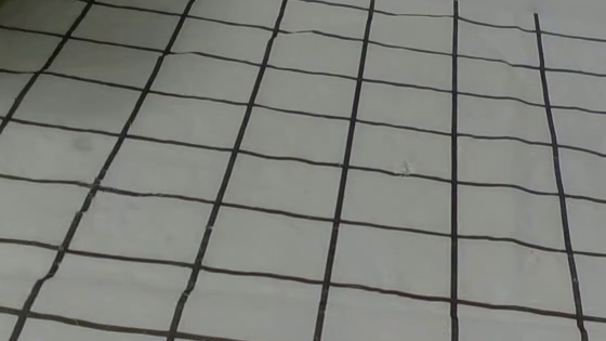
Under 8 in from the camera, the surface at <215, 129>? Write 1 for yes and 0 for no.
0
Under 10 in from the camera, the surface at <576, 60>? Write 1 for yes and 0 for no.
0
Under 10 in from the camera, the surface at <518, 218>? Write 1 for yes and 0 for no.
0
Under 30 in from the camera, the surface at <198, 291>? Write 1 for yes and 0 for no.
1
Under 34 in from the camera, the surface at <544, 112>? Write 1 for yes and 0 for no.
1
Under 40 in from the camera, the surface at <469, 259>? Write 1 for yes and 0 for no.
1
